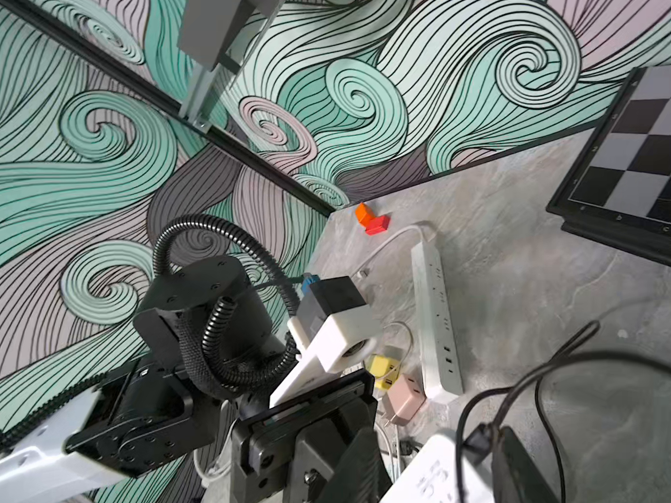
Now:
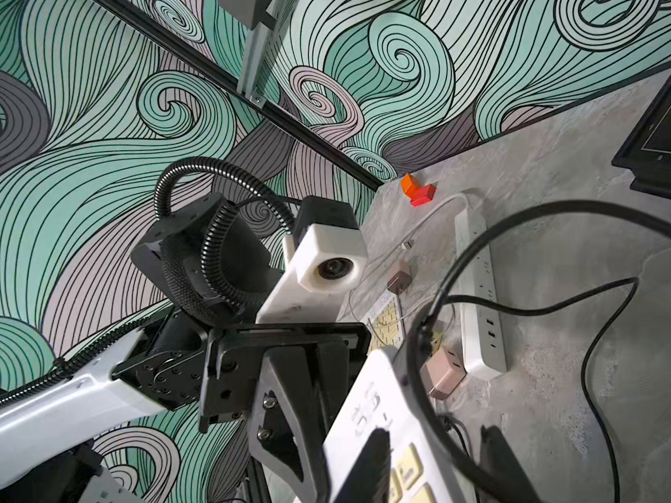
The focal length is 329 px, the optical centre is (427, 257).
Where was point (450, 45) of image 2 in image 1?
[404, 91]
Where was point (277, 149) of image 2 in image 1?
[223, 174]
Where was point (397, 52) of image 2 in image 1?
[353, 93]
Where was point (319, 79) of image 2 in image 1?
[272, 109]
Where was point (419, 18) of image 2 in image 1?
[375, 66]
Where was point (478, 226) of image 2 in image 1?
[433, 257]
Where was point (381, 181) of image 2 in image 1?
[333, 207]
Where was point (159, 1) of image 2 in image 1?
[92, 20]
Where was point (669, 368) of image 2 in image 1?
[595, 383]
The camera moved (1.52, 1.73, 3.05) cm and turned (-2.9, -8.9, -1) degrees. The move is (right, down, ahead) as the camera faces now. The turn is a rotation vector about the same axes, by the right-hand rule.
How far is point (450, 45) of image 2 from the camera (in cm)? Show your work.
In image 1: (404, 91)
Lens distortion: small, but non-square pixels can throw off triangulation
Depth ~ 49.0 cm
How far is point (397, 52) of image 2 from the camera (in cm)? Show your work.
In image 1: (353, 93)
Lens distortion: small, but non-square pixels can throw off triangulation
Depth ~ 53.9 cm
